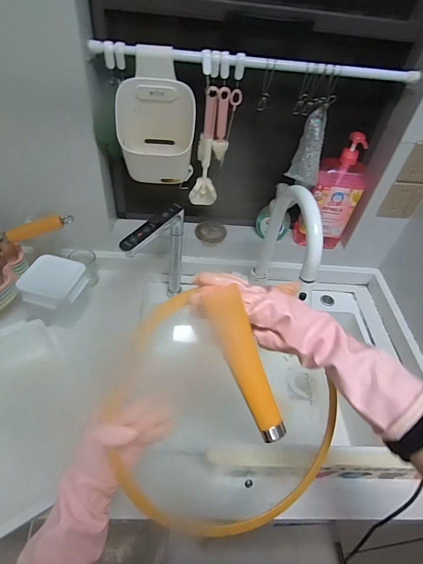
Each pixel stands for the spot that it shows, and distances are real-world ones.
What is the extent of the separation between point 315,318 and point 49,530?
369mm

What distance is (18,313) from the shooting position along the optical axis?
2.536 feet

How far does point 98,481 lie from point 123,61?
2.230ft

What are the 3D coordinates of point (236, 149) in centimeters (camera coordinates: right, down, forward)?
(6.1, -31.6, 81.3)

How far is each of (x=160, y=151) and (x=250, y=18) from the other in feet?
0.991

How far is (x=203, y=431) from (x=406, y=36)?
0.826 m

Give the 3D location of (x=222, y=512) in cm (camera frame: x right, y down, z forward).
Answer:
(1.9, 39.7, 54.6)

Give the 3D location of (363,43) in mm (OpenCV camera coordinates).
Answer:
(288, -451, 654)

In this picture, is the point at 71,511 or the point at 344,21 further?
the point at 344,21

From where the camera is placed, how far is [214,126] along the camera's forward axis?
708 millimetres

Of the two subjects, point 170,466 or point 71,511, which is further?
point 170,466

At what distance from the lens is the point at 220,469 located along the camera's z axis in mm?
576

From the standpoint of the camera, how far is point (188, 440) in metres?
0.585

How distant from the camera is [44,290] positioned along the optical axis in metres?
0.699

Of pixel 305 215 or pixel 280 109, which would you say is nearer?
pixel 305 215

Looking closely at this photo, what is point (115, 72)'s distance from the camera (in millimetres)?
636

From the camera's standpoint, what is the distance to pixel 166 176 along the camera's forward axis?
0.756 metres

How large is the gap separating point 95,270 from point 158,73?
475mm

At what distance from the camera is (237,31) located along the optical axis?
0.621 metres

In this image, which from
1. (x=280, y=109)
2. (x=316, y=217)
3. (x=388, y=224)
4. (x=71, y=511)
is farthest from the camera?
(x=388, y=224)

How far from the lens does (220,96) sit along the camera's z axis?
668mm

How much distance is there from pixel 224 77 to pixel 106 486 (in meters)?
0.694

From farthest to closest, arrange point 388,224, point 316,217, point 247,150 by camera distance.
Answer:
point 388,224 > point 247,150 > point 316,217
